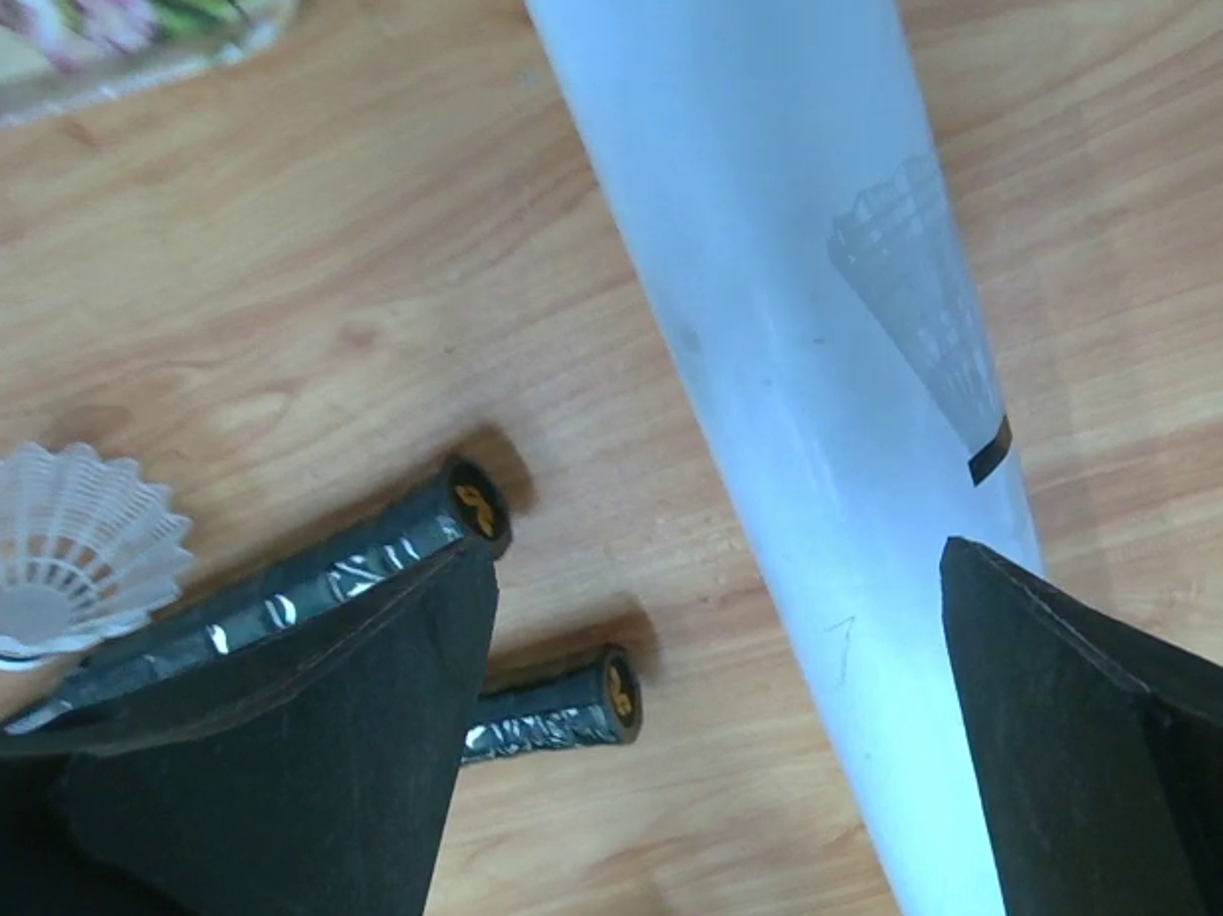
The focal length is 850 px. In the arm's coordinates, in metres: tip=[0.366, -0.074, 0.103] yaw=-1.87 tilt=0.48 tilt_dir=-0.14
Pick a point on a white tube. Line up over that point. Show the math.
White tube: pixel (740, 82)
Going straight down, the gripper lands at: (705, 471)
Error right in the image ≈ 0.008 m
Error up in the image ≈ 0.076 m
Image right, in the arm's axes = (cos(yaw), sin(yaw)) = (cos(-1.87), sin(-1.87)) = (-0.295, -0.956)
Image up, in the arm's axes = (-sin(yaw), cos(yaw)) = (0.956, -0.295)
Move = error right × image right + error up × image up = 0.008 × (-0.295, -0.956) + 0.076 × (0.956, -0.295) = (0.070, -0.030) m
Target = tip + move = (0.366, -0.074) + (0.070, -0.030) = (0.436, -0.104) m
Length of the move = √(0.070² + (-0.030)²) = 0.076 m
Lined up already (within 0.02 m)? 0.076 ≥ 0.02, so no
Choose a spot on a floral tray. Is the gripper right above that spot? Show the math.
Floral tray: pixel (10, 52)
Going straight down, the gripper lands at: (705, 471)
Error right in the image ≈ -0.172 m
Error up in the image ≈ 0.086 m
Image right, in the arm's axes = (cos(yaw), sin(yaw)) = (cos(-1.87), sin(-1.87)) = (-0.295, -0.956)
Image up, in the arm's axes = (-sin(yaw), cos(yaw)) = (0.956, -0.295)
Move = error right × image right + error up × image up = -0.172 × (-0.295, -0.956) + 0.086 × (0.956, -0.295) = (0.133, 0.139) m
Target = tip + move = (0.366, -0.074) + (0.133, 0.139) = (0.499, 0.065) m
Length of the move = √(0.133² + 0.139²) = 0.192 m
Lined up (within 0.02 m)? 0.192 ≥ 0.02, so no
